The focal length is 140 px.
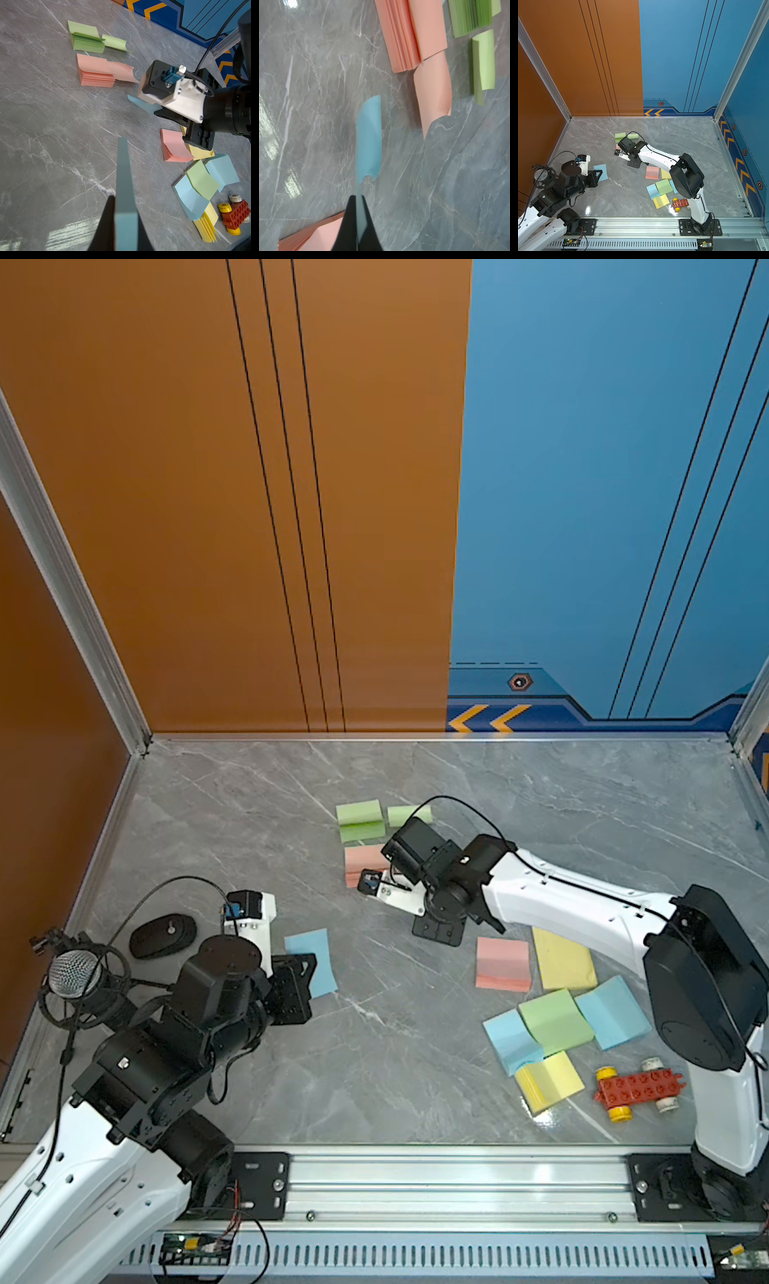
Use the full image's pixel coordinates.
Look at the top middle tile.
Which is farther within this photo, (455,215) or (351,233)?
(455,215)

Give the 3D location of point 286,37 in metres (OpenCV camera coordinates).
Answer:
(-0.081, -0.068, 0.102)

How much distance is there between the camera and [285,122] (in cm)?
11.5

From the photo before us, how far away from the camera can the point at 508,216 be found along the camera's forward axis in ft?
1.396

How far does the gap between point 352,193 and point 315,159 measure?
6.4 cm

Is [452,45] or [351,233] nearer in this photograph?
[351,233]

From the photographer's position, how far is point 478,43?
0.688 ft

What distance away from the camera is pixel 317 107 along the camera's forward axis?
0.417ft

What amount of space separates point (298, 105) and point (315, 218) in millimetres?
124

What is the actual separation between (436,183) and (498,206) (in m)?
0.234

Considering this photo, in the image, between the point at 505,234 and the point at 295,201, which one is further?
the point at 505,234

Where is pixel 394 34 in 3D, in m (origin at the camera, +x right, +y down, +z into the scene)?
(0.009, -0.081, 0.136)

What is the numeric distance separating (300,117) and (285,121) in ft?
0.044

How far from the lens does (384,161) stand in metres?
0.184

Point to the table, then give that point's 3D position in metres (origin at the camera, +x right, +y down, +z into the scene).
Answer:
(312,108), at (-0.070, -0.015, 0.125)

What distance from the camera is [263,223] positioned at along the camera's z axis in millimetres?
123

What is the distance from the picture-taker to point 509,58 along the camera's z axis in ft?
0.878

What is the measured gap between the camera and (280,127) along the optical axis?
113 millimetres
